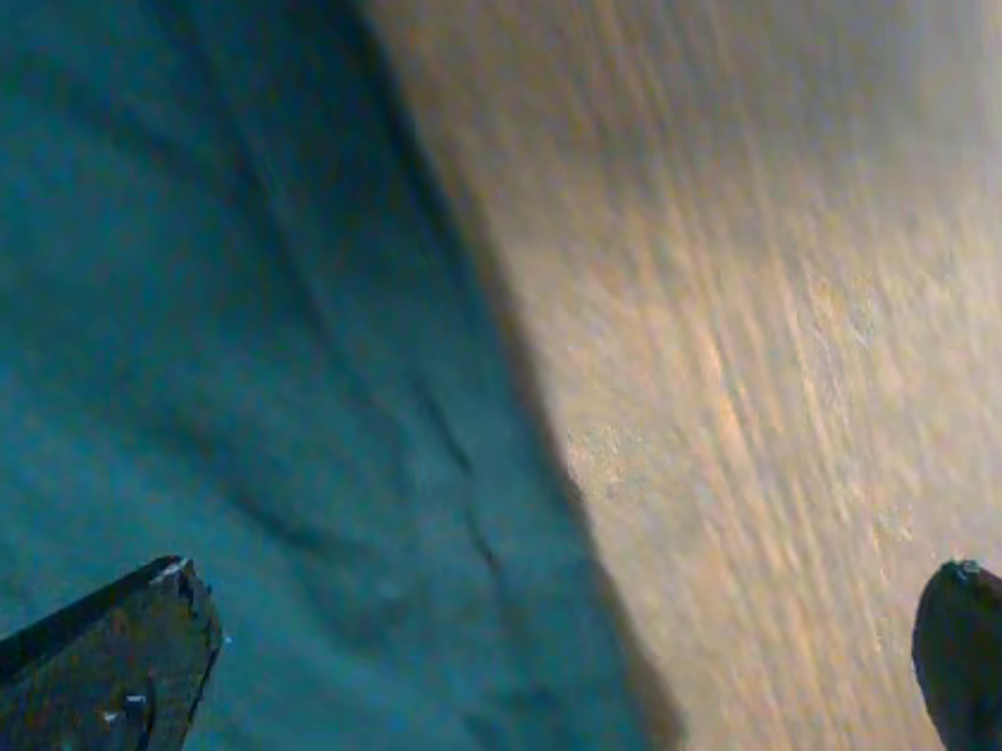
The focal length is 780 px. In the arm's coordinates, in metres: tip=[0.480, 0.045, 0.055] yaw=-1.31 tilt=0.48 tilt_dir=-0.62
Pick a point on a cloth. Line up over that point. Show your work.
Cloth: at (156, 356)
Spot straight below the gripper: (446, 461)
Gap right in the image ≈ -0.050 m
Gap up in the image ≈ 0.024 m
Image right, in the arm's axes = (cos(yaw), sin(yaw)) = (cos(-1.31), sin(-1.31)) = (0.258, -0.966)
Image up, in the arm's axes = (-sin(yaw), cos(yaw)) = (0.966, 0.258)
Move = gap right × image right + gap up × image up = -0.050 × (0.258, -0.966) + 0.024 × (0.966, 0.258) = (0.010, 0.054) m
Target = tip + move = (0.480, 0.045) + (0.010, 0.054) = (0.490, 0.099) m
Distance to move = √(0.010² + 0.054²) = 0.055 m
Already lined up (within 0.02 m)? 0.055 ≥ 0.02, so no
